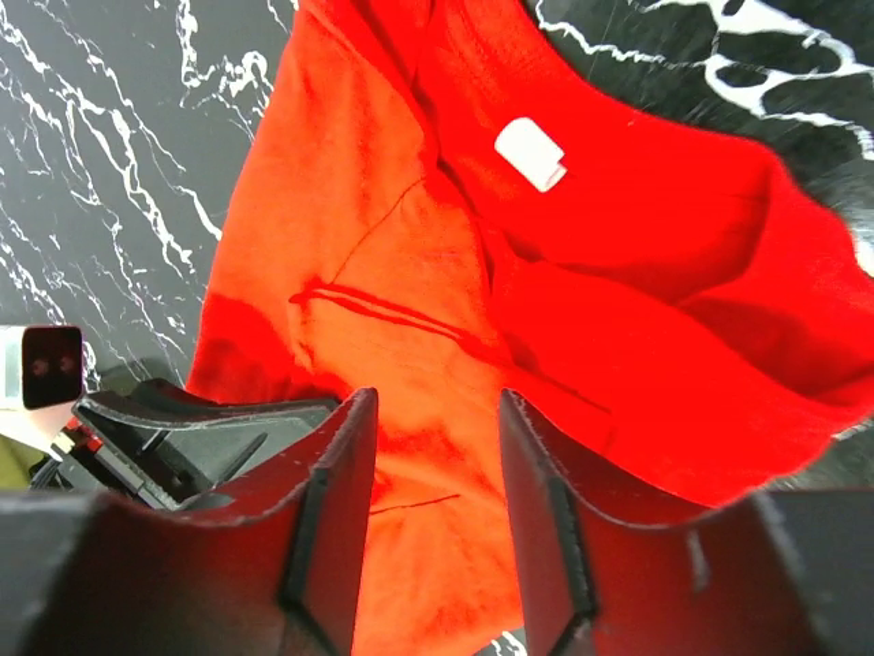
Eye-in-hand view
### Facing the same way as the lens, would the red cloth at x=615, y=274 be off to your right or left?
right

### Is the horizontal gap from the red cloth at x=615, y=274 to the left edge bigger than half the image width?
yes

